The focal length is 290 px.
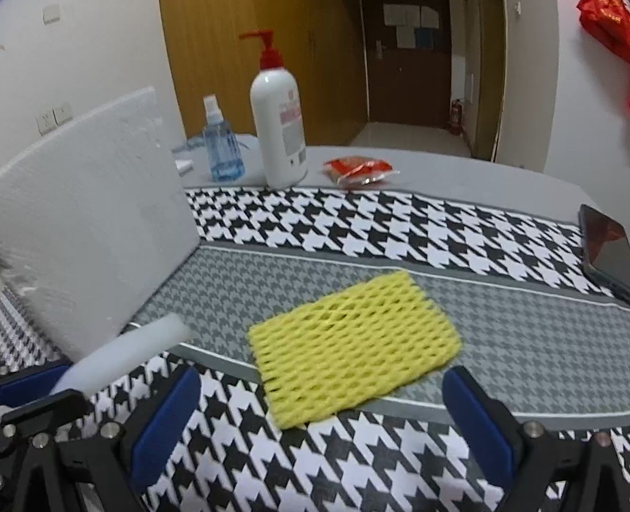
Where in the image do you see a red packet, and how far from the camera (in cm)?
(361,171), 32.2 cm

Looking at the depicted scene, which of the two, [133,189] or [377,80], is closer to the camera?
[133,189]

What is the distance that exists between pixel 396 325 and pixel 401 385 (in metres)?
0.03

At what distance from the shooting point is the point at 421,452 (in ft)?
0.37

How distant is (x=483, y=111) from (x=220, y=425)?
9.208ft

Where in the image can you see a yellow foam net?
(354, 345)

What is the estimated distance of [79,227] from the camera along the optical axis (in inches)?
5.98

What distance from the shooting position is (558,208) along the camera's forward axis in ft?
0.91

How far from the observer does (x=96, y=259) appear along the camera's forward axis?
168 mm

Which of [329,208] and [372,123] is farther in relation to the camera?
[372,123]

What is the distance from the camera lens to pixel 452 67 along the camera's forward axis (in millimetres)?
2690

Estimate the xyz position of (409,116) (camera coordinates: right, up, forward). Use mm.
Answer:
(1185, 1803, 3308)

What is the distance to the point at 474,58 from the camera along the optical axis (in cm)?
207.9

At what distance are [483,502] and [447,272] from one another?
0.17m

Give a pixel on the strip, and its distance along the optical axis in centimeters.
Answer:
[129,355], 12.0 centimeters

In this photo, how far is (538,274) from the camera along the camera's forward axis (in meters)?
0.20

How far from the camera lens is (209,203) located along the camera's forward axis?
0.35 metres

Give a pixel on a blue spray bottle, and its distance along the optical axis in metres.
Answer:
(222, 144), 0.380 metres

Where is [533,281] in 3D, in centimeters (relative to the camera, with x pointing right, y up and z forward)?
(17.9, -1.7, 19.1)

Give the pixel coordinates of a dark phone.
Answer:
(609, 254)

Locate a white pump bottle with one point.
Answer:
[280,121]

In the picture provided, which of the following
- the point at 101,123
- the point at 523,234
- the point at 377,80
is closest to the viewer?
the point at 101,123

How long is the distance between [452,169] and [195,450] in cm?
41.8
